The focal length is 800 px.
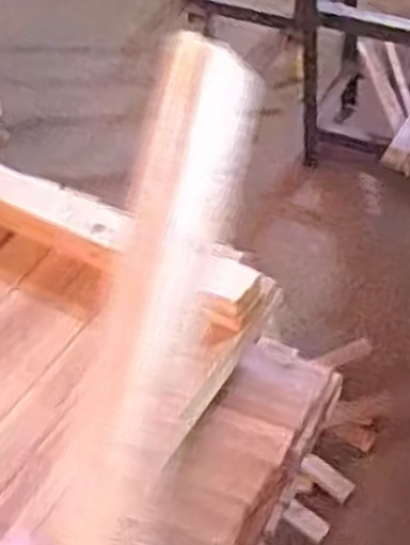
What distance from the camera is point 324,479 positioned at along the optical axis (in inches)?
62.59

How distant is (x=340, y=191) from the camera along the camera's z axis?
7.295 feet

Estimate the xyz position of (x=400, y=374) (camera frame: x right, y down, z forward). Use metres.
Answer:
(0.461, 0.240, 1.842)

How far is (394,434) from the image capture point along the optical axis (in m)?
1.729

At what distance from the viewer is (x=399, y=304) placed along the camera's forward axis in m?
2.123

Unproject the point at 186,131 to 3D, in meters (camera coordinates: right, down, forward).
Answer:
(-0.010, -0.085, 0.518)

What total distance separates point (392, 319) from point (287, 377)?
140.8cm

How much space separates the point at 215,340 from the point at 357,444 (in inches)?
41.67

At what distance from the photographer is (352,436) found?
5.416 feet

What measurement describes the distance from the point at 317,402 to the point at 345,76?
6.328 feet

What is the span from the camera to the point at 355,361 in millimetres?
1798

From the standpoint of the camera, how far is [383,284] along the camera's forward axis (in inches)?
84.36

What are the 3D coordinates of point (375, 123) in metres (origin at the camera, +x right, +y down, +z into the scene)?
(0.510, -0.438, 2.435)

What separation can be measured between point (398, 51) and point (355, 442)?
1.292m

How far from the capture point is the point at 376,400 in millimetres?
1670

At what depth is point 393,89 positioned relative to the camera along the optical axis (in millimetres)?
2388
